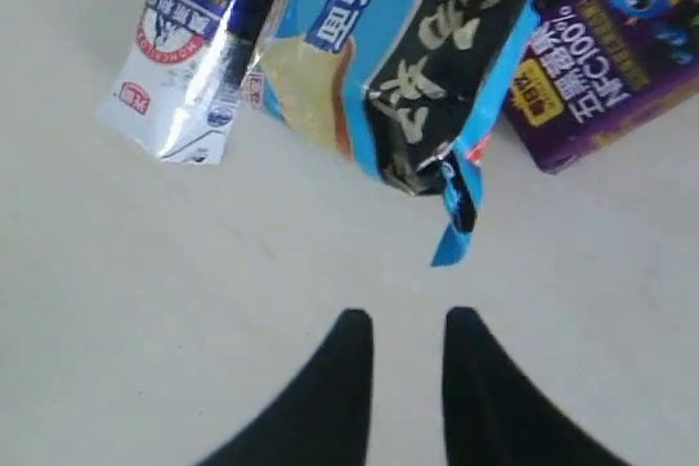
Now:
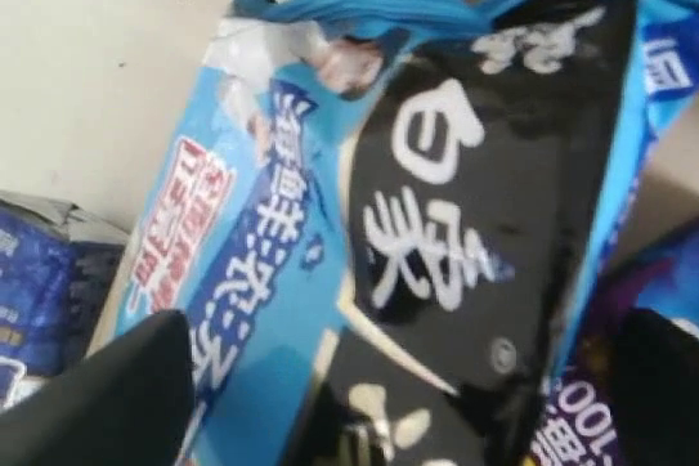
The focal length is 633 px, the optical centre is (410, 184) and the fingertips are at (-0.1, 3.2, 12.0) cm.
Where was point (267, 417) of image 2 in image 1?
[396, 10]
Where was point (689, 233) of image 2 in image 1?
out of view
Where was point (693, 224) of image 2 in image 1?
out of view
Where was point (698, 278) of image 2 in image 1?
out of view
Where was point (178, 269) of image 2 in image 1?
out of view
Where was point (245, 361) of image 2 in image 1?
out of view
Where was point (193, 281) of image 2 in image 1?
out of view
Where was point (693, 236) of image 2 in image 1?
out of view
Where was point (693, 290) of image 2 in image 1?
out of view
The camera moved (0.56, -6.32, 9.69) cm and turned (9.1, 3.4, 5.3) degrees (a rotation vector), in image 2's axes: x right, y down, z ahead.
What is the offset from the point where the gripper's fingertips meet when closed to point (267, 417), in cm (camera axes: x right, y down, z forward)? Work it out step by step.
In image 1: (396, 10)
Lens distortion: small
With the camera's turn undone = (396, 10) rotated by (-9.1, -3.4, -5.3) degrees = (348, 118)
Shift in y = 118 − 417 = -299 px
Pixels from centre = 118 − 184 = -66 px
Depth = (focal length × move down − pixels from centre × move ahead) ÷ shift = (633 × (-6.32) − (-66) × 9.69) ÷ (-299) = (-4000.56 − (-639.54)) ÷ (-299) = -3361.02 ÷ (-299) = 11.2 cm
Right of the camera = (x − centre x) × depth ÷ focal length = (267 − 410) × 11.2 ÷ 633 = -2.5 cm
Down from the camera = (y − centre y) × depth ÷ focal length = (417 − 184) × 11.2 ÷ 633 = 4.1 cm
Offset = (right, down, depth) − fingertips = (-2.5, 4.1, 11.2) − (-0.1, 3.2, 12.0) = (-2.4, 0.9, -0.8) cm
Is that point where the fingertips would close? maybe
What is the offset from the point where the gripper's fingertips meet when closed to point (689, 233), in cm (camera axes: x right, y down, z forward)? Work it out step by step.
In image 1: out of view, so can't triangulate
Depth ≈ 12.5 cm
Right of the camera = (x − centre x) × depth ÷ focal length = (689 − 410) × 12.5 ÷ 633 = 5.5 cm
Down from the camera = (y − centre y) × depth ÷ focal length = (233 − 184) × 12.5 ÷ 633 = 1.0 cm
Offset = (right, down, depth) − fingertips = (5.5, 1.0, 12.5) − (-0.1, 3.2, 12.0) = (5.6, -2.2, 0.5) cm
Is that point where the fingertips would close? no
